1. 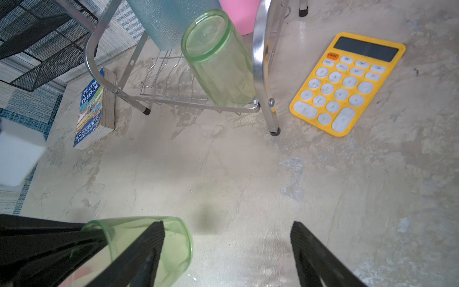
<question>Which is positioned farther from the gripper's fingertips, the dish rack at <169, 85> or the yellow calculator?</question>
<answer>The dish rack</answer>
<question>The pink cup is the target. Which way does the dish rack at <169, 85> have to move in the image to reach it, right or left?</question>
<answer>Right</answer>
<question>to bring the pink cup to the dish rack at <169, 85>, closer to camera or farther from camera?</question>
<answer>Farther</answer>
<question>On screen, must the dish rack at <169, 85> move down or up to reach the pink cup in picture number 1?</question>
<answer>Up</answer>
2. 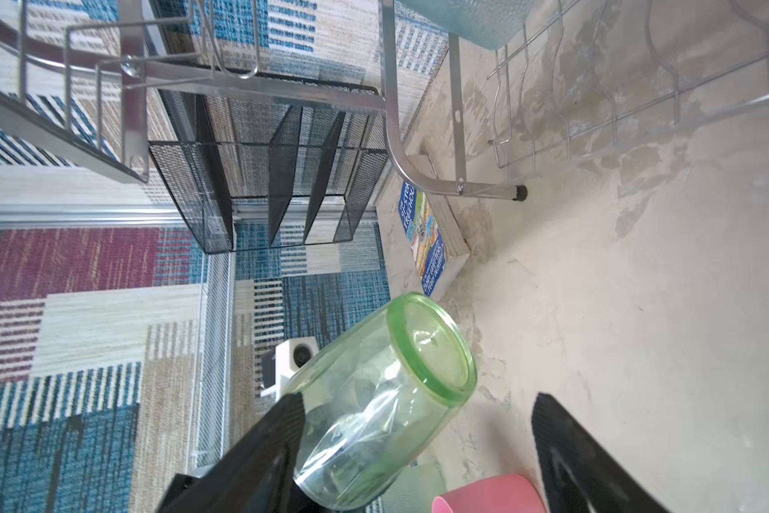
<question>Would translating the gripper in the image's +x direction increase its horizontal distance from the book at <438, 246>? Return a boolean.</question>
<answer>False</answer>
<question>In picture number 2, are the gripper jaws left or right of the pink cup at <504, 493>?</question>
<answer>Left</answer>
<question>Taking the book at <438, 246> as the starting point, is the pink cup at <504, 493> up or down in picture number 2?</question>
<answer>Down</answer>
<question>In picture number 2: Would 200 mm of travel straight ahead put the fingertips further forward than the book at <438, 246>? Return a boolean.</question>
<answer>False</answer>
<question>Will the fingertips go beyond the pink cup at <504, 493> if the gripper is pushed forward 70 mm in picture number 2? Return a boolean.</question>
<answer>False</answer>
